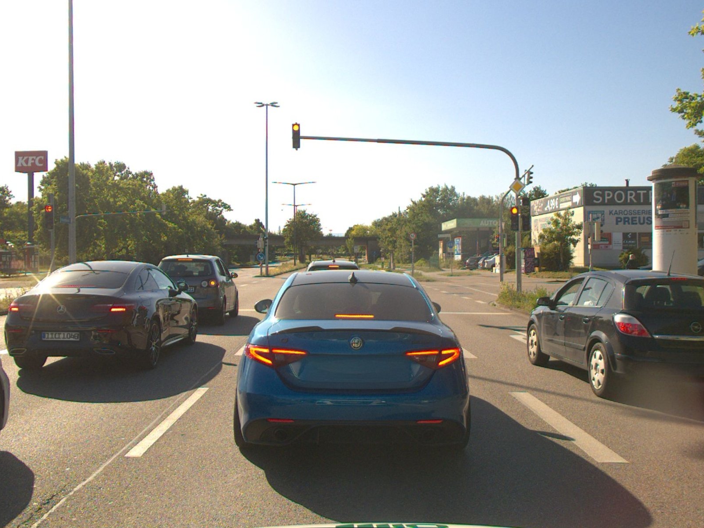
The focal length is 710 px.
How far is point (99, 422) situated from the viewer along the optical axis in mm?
6644

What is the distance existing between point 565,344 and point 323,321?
5.56 meters

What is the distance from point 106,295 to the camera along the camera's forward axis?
9.04 metres

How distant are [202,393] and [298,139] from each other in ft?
57.7

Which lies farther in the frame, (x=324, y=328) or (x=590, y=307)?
(x=590, y=307)

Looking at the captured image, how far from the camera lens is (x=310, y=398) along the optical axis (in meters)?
4.92

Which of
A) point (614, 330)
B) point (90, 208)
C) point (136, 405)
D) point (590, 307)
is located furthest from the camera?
point (90, 208)

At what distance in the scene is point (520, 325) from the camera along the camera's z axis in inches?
690

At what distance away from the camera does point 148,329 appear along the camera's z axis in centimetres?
939

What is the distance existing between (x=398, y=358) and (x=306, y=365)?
66 cm

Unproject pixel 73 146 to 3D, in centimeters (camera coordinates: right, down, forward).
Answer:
(-1018, -408, 2598)

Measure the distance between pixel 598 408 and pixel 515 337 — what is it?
286 inches

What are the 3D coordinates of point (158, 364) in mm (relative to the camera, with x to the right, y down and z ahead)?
(-2701, 1334, 9942)

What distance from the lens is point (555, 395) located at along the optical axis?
841 cm

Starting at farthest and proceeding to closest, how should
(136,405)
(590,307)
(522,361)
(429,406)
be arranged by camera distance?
(522,361), (590,307), (136,405), (429,406)

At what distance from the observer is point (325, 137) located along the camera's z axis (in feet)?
82.3

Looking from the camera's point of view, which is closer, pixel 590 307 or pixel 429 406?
pixel 429 406

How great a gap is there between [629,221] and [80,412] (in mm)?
54980

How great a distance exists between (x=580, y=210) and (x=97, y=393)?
53.2 metres

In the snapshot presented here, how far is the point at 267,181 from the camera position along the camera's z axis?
2432 inches

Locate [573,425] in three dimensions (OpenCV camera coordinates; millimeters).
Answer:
(2117, 1466, 6770)

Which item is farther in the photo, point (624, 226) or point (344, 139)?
point (624, 226)

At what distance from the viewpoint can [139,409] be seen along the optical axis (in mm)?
7228
